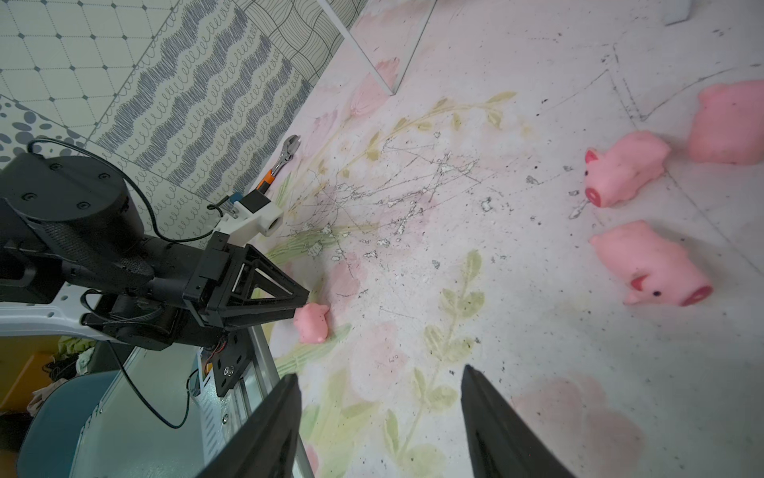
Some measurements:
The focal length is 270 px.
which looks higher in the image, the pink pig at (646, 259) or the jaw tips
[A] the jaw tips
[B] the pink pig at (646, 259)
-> [B]
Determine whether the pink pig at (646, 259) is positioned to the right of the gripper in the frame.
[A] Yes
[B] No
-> [A]
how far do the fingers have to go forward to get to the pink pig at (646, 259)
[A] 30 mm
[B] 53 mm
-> [B]
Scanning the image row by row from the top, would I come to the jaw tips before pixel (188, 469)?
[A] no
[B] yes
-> [B]
